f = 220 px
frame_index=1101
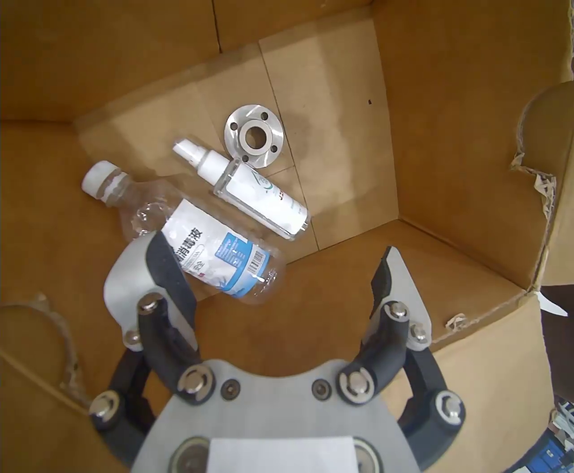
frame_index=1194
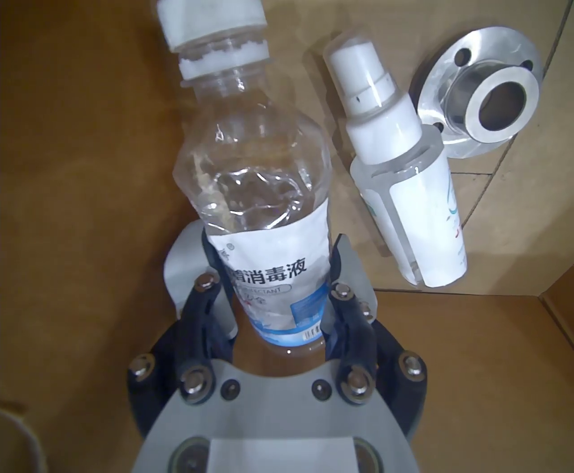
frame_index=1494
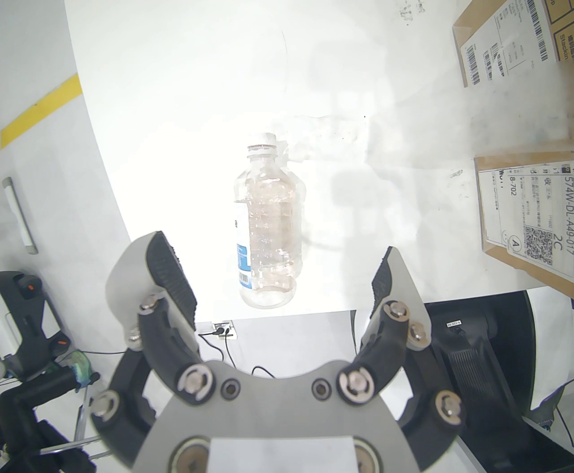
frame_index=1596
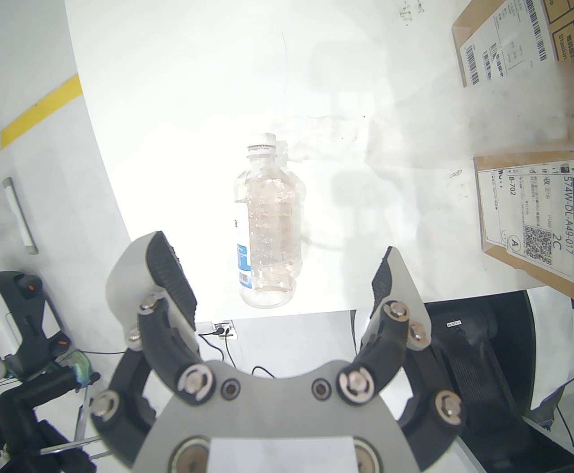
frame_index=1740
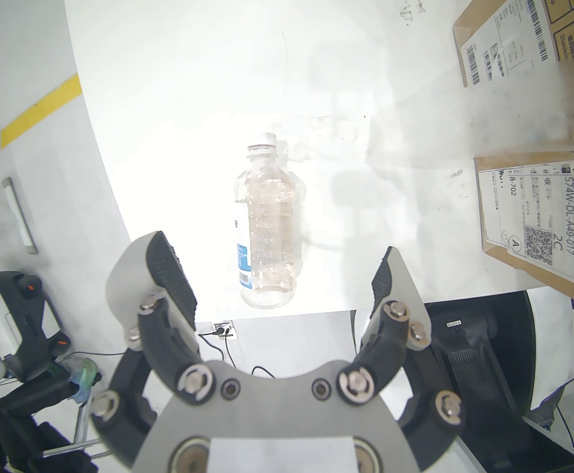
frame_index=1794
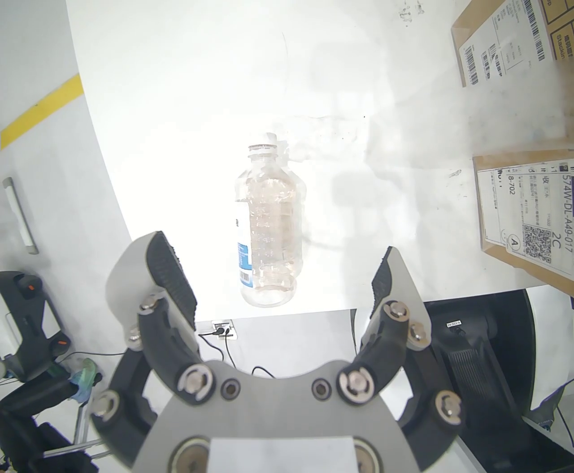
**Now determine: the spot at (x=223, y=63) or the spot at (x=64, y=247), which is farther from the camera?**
spot at (x=64, y=247)

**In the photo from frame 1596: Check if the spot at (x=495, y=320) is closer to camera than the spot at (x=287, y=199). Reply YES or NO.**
NO.

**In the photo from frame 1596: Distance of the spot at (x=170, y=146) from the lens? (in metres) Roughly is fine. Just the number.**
0.27

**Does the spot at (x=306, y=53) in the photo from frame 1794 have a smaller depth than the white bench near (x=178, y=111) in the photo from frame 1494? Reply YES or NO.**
YES.

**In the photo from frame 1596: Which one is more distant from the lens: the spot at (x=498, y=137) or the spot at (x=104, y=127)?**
spot at (x=104, y=127)

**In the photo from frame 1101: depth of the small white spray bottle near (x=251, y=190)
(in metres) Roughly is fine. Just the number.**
0.20

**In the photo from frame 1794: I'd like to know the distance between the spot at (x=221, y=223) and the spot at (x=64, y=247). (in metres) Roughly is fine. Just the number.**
1.44

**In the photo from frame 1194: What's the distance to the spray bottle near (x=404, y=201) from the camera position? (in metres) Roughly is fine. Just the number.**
0.10

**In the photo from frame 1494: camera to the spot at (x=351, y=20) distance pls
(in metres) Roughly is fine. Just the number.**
0.20

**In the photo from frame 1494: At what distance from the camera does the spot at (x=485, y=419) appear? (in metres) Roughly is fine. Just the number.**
0.49

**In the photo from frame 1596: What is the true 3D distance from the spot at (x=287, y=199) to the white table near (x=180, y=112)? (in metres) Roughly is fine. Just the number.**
0.18

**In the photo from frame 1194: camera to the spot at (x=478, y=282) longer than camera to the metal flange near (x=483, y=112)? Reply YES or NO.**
YES.

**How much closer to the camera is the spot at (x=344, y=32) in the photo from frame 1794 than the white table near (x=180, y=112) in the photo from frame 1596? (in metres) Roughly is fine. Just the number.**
0.05

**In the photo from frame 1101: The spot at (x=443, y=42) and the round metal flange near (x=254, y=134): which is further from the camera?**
round metal flange near (x=254, y=134)

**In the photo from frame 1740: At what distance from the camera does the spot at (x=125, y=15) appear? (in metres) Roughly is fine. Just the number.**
0.24

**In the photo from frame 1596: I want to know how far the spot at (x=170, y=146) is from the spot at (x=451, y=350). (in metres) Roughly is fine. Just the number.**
0.85

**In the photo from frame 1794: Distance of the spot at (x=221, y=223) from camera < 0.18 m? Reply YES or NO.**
NO.

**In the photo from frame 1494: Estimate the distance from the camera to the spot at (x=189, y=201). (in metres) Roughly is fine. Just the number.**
0.29

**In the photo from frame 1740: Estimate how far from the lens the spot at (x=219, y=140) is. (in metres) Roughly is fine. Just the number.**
0.26

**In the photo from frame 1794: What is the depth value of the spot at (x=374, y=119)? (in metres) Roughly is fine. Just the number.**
0.22

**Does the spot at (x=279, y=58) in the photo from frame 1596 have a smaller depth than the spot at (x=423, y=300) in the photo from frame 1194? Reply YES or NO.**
NO.

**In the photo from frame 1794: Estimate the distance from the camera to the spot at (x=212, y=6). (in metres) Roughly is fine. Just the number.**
0.22

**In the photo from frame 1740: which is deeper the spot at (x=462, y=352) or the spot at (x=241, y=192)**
spot at (x=462, y=352)

